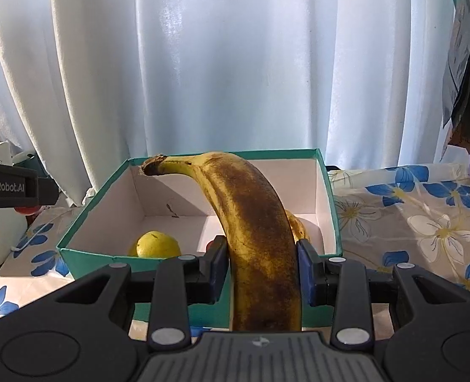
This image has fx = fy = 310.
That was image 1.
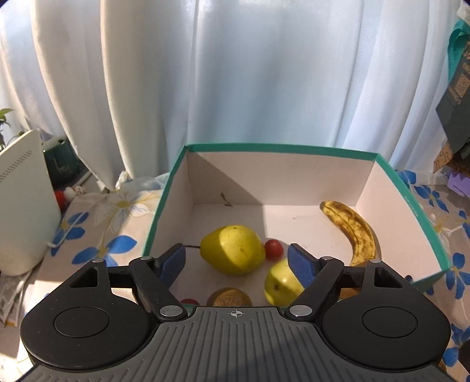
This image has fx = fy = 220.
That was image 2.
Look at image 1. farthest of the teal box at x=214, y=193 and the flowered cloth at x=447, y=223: the flowered cloth
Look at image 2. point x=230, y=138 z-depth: 422 mm
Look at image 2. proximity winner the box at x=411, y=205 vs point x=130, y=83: the box at x=411, y=205
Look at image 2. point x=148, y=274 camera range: 83 mm
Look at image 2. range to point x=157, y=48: 287 mm
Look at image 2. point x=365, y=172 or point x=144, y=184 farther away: point x=144, y=184
